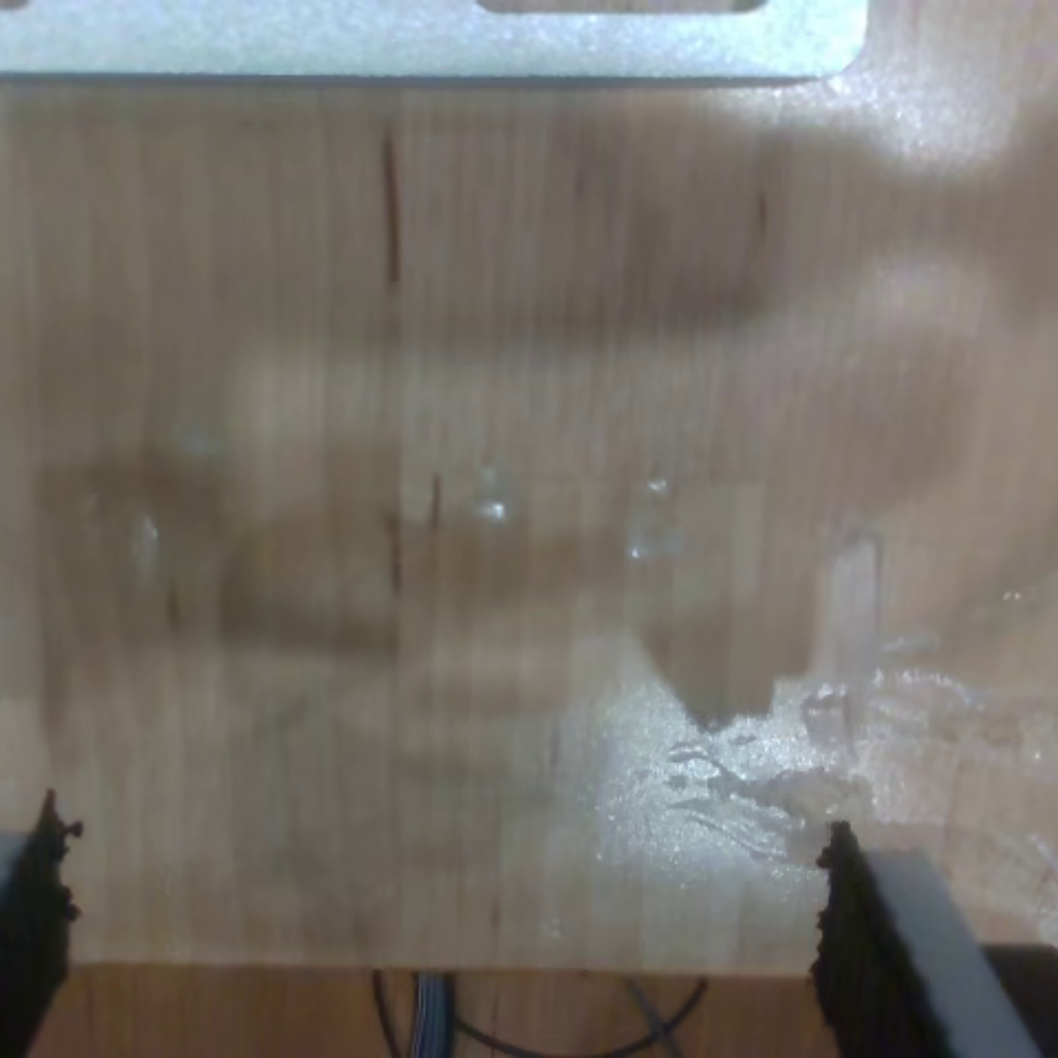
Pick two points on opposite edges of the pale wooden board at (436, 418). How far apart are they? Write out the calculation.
True size ~ 10.5 cm
Edges: (436, 93), (436, 962)
Apparent size = 962 - 93 = 869 px
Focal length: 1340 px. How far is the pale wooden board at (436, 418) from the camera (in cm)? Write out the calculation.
Depth = focal length * true size / apparent size = 1340 * 10.5 / 869 = 16.2 cm
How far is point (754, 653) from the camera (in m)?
0.162
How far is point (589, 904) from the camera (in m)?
0.170
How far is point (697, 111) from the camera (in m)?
0.145
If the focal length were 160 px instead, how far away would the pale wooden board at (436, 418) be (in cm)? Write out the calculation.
Depth = focal length * true size / apparent size = 160 * 10.5 / 869 = 1.9 cm
